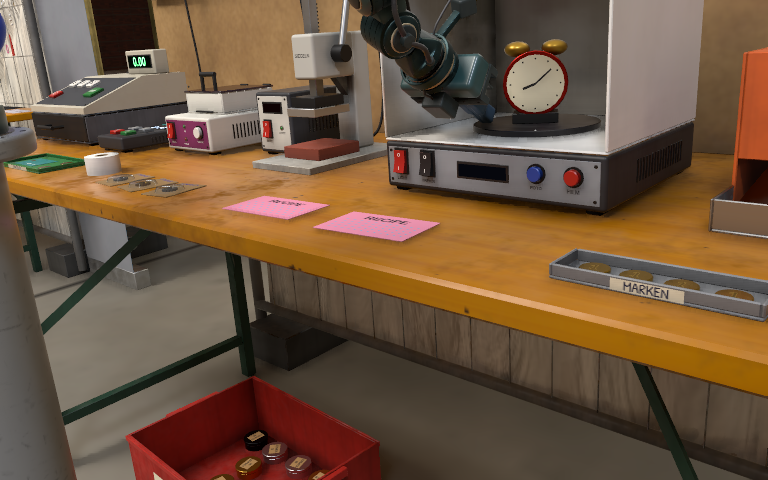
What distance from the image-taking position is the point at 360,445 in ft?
4.780

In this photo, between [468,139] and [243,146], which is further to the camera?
[243,146]

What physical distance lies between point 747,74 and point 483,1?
47.0 centimetres

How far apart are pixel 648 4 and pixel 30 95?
3.042m

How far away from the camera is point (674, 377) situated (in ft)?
4.417

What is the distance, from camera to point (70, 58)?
2.717 m

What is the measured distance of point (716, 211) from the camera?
2.186 feet

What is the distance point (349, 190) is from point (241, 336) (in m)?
1.188

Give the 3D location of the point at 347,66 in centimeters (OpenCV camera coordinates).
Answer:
(-6.4, -30.3, 117.5)

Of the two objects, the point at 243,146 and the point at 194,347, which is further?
the point at 194,347

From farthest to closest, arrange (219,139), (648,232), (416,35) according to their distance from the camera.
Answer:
(219,139), (416,35), (648,232)

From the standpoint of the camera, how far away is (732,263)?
0.588 meters

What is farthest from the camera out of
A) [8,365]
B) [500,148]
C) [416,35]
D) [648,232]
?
[500,148]

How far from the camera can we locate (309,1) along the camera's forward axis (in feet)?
3.650

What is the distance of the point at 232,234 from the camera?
79.2 cm

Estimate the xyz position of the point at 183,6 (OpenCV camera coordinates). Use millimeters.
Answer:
(-556, -648, 1864)

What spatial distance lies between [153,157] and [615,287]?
1.076 meters

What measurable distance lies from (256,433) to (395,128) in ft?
3.497

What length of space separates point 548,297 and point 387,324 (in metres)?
1.332

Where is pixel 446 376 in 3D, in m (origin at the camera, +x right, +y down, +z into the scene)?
(0.185, 0.404, 1.990)

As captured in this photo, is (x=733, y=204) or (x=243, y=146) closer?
(x=733, y=204)

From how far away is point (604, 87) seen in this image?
3.234ft

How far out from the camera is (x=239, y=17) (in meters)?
1.717
